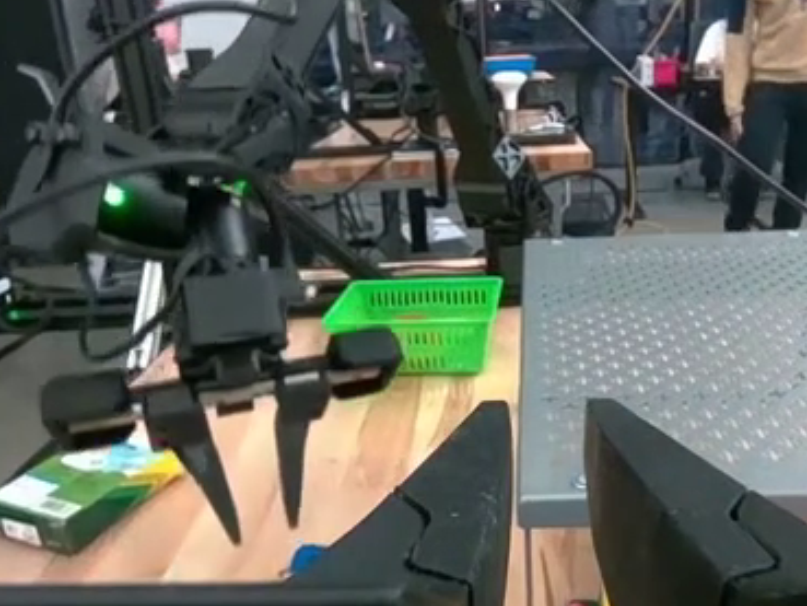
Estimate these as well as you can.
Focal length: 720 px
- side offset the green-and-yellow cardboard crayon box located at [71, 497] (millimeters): 272 to the left
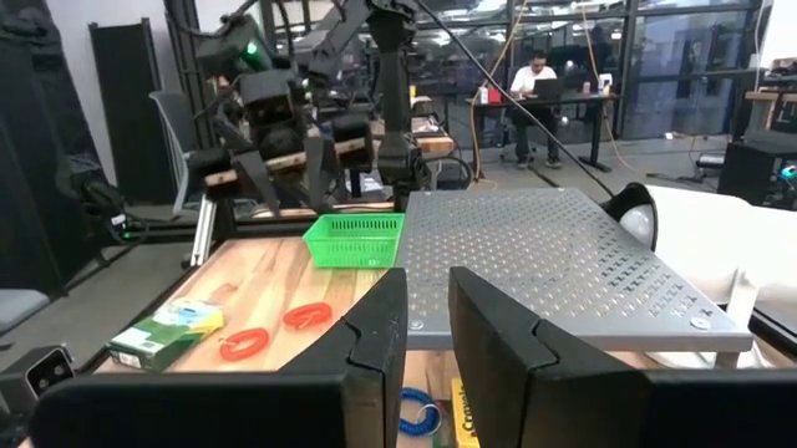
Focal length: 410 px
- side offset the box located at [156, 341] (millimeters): 274 to the left
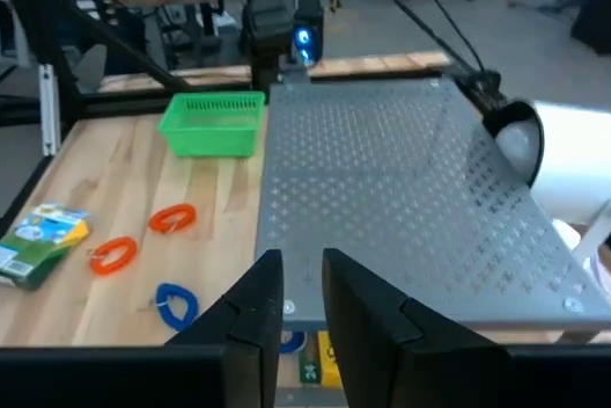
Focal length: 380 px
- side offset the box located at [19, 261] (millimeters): 294 to the left
